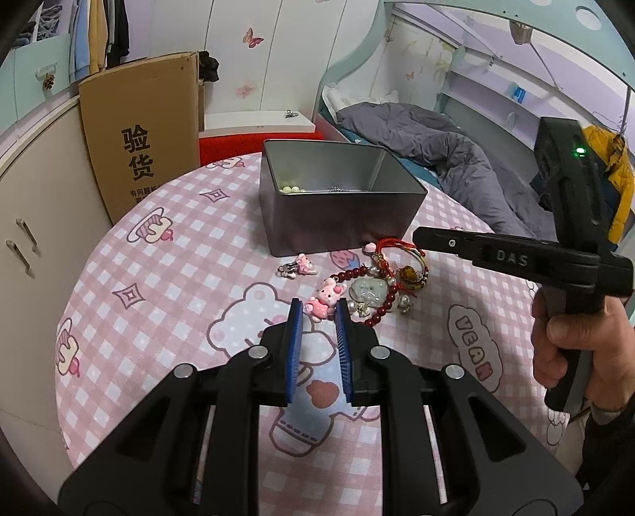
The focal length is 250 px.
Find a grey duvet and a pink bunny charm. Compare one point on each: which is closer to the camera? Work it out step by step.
Grey duvet: at (415, 133), depth ~ 113.6 cm
Pink bunny charm: at (320, 307), depth ~ 18.2 cm
Depths: 18.2 < 113.6
Closer: pink bunny charm
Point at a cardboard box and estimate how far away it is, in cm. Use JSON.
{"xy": [139, 108], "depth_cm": 54.1}
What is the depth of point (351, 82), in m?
1.412
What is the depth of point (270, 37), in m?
1.021
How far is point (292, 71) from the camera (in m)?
1.244
